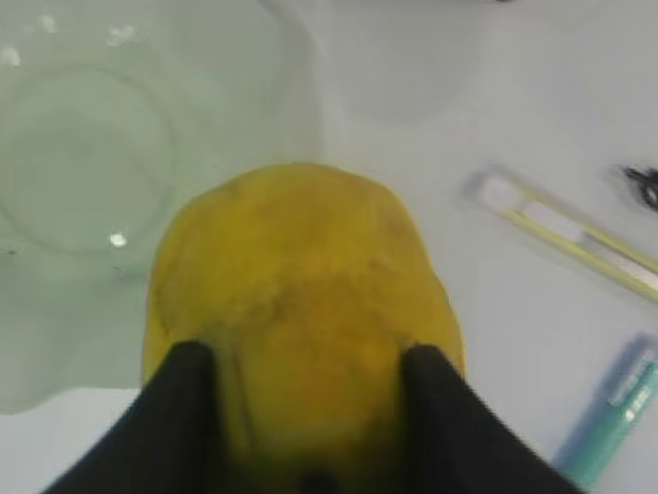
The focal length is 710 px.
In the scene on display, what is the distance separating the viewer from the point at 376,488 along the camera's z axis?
0.102m

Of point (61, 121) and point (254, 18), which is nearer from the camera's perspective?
point (254, 18)

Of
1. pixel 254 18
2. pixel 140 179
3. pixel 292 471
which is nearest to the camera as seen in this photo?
pixel 292 471

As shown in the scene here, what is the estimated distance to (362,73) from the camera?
1.114 feet

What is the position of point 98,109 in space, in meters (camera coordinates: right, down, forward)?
(-0.111, -0.066, 0.337)

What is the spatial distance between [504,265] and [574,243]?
0.032 m

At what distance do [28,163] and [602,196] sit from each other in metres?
0.270

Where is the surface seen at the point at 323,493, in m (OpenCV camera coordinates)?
(-0.001, 0.033, 0.099)

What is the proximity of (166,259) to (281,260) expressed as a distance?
3.0 cm

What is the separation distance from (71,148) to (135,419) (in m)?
0.271

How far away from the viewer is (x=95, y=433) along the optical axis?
0.332 m

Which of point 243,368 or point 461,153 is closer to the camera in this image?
point 243,368

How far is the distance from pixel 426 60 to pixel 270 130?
0.081 m

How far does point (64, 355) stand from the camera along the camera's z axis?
1.089 ft

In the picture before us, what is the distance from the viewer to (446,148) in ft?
1.109

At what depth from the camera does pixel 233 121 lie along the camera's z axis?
0.331 meters

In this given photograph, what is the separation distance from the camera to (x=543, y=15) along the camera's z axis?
1.118 ft

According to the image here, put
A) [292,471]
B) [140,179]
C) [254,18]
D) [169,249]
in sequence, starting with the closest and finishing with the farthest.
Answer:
1. [292,471]
2. [169,249]
3. [254,18]
4. [140,179]

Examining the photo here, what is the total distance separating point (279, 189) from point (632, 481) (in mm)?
266

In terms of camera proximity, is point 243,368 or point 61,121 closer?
point 243,368

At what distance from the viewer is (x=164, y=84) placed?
1.101ft

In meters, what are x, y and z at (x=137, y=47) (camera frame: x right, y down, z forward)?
(-0.091, -0.095, 0.333)

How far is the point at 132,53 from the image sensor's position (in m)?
0.334
